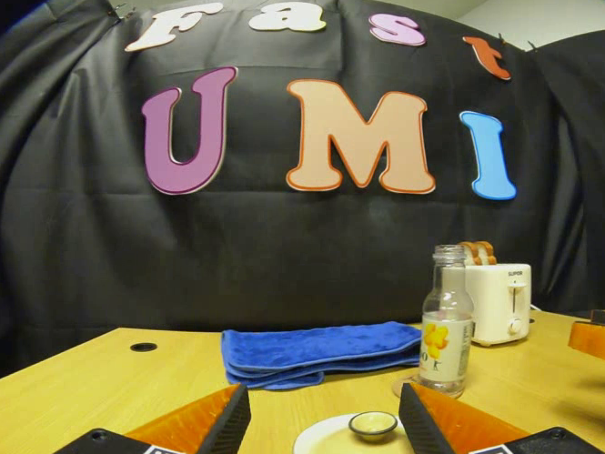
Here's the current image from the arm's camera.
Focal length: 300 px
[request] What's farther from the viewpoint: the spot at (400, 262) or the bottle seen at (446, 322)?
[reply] the spot at (400, 262)
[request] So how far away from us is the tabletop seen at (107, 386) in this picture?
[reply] 10.2 inches
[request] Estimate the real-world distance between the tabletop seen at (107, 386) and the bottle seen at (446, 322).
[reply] 16.7 inches
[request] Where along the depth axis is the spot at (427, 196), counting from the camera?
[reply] 24.6 inches
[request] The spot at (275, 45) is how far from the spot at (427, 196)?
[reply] 24.2 inches
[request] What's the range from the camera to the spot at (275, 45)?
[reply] 26.1 inches
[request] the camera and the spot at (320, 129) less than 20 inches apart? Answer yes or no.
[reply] no
